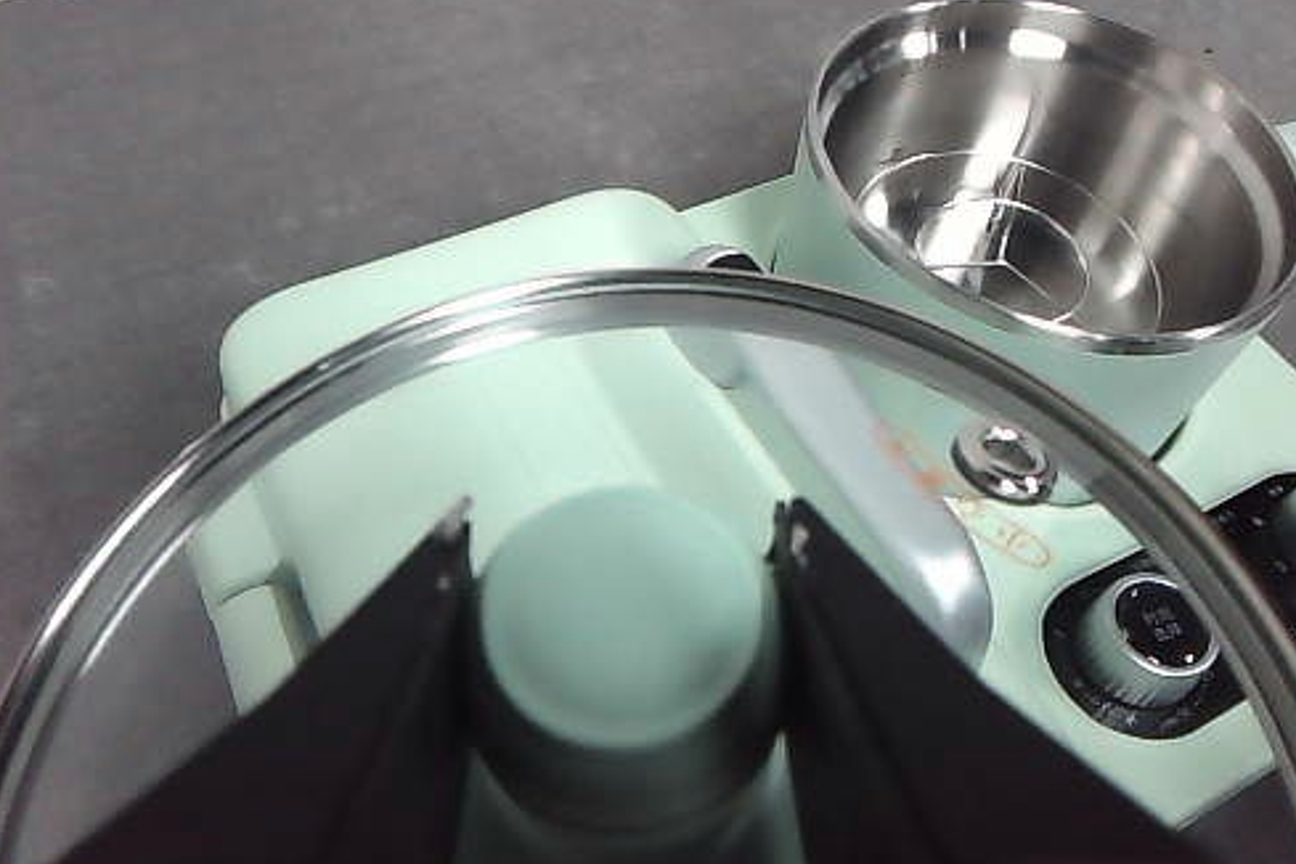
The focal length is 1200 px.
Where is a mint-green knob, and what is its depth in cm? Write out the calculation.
Position in the image: (624, 618)
Edge pixels: (624, 488), (624, 828)
Size in the image = 828 − 488 = 340 px
Physical size ≈ 2.9 cm
Depth = focal length × physical size / size in the image = 1200 × 2.9 / 340 = 10.2 cm
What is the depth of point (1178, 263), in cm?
41.9
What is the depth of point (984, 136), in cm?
44.8
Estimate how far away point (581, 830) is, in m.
0.104
